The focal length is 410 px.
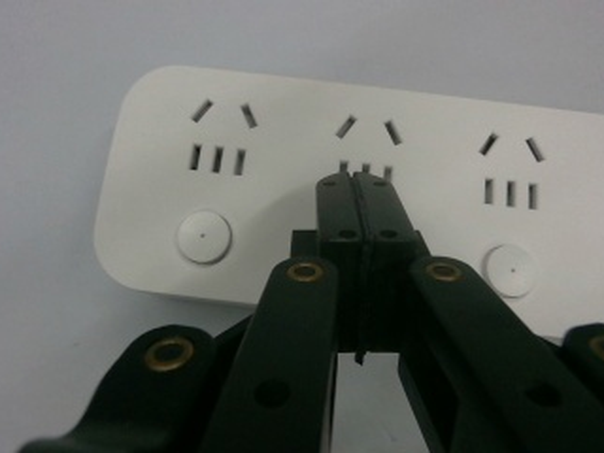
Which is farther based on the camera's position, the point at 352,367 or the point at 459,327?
the point at 352,367

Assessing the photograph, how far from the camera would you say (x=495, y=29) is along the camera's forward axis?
0.159m

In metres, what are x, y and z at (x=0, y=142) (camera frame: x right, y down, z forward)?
(-0.110, -0.031, 0.154)

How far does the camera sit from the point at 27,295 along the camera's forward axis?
0.142 m

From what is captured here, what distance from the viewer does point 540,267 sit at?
110 mm

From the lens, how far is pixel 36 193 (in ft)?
0.490

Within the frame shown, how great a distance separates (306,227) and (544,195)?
0.227ft

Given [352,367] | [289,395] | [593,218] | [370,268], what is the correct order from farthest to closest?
[352,367]
[593,218]
[370,268]
[289,395]

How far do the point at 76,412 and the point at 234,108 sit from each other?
0.109 m

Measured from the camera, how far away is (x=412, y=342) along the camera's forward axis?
7.7 centimetres

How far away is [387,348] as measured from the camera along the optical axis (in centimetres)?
8.4

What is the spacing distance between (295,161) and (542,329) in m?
0.082

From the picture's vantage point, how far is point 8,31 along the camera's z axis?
6.44 inches

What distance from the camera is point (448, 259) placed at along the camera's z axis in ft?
0.258

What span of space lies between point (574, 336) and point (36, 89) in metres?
0.186

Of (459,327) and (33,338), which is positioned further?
(33,338)

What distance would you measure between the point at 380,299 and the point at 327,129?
58mm

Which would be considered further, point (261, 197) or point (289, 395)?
point (261, 197)

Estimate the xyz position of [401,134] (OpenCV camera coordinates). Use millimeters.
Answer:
(29, -27, 119)

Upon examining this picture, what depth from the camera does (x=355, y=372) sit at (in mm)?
134

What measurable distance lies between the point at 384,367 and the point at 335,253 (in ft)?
0.232

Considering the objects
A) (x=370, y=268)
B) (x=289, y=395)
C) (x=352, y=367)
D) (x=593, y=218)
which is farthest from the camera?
(x=352, y=367)

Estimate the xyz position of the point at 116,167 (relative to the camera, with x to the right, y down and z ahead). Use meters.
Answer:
(-0.053, -0.017, 0.119)
